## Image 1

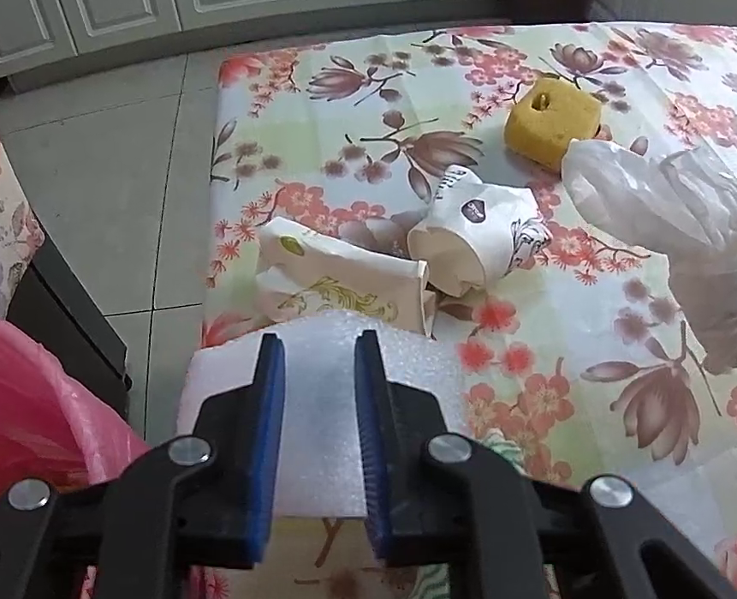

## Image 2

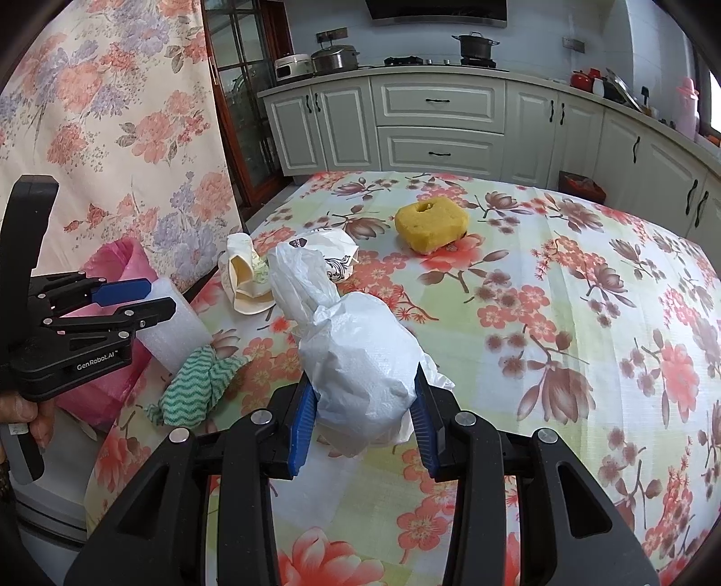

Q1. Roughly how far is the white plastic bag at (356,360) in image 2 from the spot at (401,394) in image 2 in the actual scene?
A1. The distance separating the white plastic bag at (356,360) in image 2 and the spot at (401,394) in image 2 is roughly 21 mm.

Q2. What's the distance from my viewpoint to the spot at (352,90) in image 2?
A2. The camera is separated from the spot at (352,90) in image 2 by 1279 mm.

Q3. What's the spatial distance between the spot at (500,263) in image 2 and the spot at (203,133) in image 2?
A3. The estimated distance from the spot at (203,133) in image 2 to the spot at (500,263) in image 2 is 657 mm.

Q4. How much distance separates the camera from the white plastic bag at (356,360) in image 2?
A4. The white plastic bag at (356,360) in image 2 appears at a camera distance of 99 mm.

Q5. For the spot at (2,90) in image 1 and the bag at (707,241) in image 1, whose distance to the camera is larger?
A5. Of the pair the spot at (2,90) in image 1 and the bag at (707,241) in image 1, the one farther out is the spot at (2,90) in image 1.

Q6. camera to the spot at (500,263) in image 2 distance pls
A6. The spot at (500,263) in image 2 is at a depth of 246 mm.

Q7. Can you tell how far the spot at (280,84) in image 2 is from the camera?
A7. The spot at (280,84) in image 2 appears at a camera distance of 1477 mm.

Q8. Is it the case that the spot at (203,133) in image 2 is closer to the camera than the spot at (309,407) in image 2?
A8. no

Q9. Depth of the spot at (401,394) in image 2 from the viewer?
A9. The depth of the spot at (401,394) in image 2 is 97 mm.

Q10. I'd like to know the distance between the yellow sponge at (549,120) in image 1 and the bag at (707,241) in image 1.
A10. The straight-line distance between the yellow sponge at (549,120) in image 1 and the bag at (707,241) in image 1 is 186 mm.

